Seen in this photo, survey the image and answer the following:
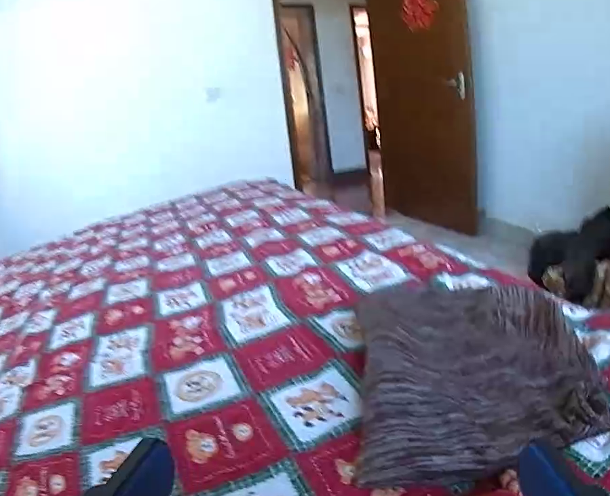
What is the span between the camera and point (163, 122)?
2157mm

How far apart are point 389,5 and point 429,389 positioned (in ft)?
10.836

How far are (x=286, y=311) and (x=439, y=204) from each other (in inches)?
105.29

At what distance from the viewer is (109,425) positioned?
0.319 m

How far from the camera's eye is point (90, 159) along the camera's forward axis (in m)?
1.998

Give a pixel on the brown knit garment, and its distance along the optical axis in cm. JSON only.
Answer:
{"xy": [471, 383], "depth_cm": 30.6}

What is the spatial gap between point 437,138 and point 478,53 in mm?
707

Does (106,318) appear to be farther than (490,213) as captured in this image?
No

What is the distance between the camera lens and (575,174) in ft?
6.153

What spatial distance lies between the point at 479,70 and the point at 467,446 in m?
2.629

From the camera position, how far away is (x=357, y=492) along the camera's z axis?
0.784 ft

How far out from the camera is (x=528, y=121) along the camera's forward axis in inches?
82.62

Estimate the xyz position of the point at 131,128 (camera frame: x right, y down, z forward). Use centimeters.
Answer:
(-94.4, -67.7, 207.5)

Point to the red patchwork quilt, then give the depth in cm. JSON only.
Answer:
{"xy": [98, 349], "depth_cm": 44.9}

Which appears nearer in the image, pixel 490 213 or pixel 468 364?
pixel 468 364

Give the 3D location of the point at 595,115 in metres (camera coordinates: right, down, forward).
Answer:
(1.426, -0.749, 1.666)

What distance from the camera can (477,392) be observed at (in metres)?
0.295

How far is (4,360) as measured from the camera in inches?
17.40

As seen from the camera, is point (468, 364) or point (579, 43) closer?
point (468, 364)
